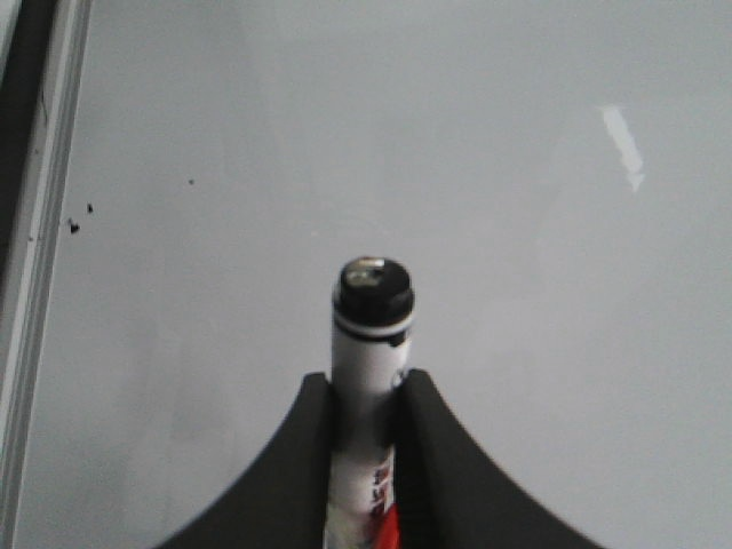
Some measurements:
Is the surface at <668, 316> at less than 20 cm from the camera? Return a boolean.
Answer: false
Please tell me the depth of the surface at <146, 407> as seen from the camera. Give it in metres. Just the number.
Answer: 0.226
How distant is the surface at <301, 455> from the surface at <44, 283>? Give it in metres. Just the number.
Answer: 0.218
